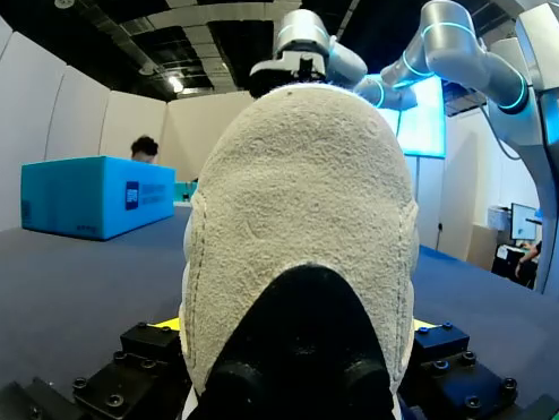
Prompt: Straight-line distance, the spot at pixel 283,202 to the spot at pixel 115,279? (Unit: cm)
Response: 24 cm

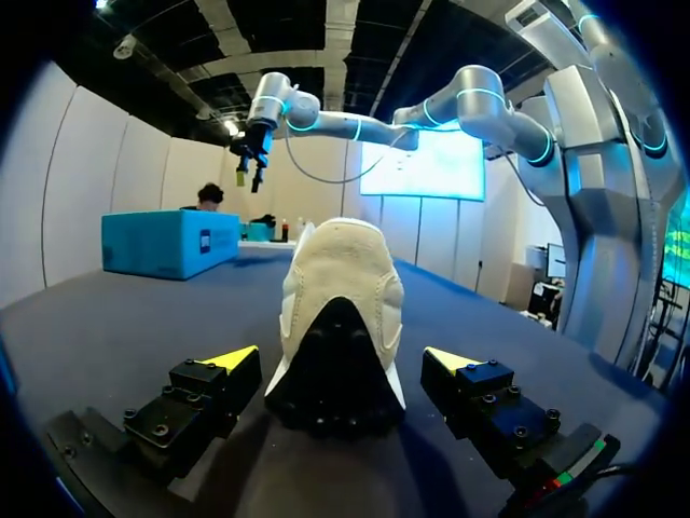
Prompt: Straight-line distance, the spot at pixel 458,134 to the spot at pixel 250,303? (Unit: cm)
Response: 182 cm

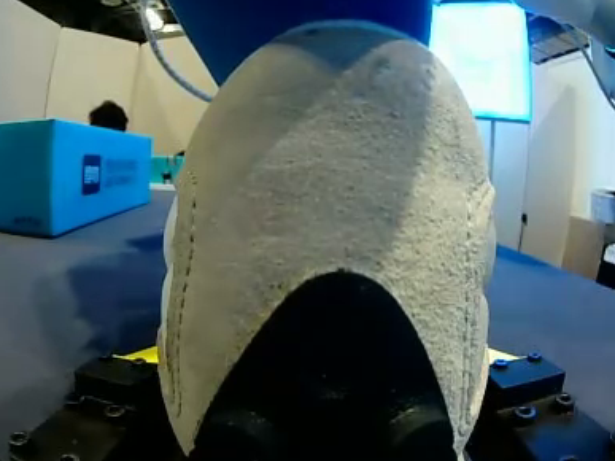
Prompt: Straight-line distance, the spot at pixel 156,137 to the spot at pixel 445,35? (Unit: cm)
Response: 220 cm

